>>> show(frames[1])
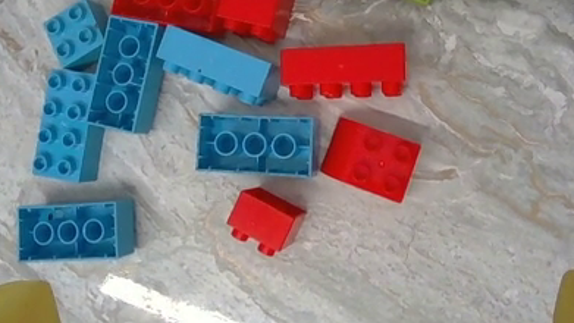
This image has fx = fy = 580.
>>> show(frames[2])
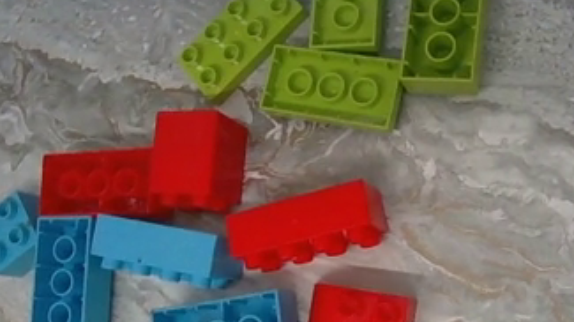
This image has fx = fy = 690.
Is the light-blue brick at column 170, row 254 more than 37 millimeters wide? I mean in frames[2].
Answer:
no
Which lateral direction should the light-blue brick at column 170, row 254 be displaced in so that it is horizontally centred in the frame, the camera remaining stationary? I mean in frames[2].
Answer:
right
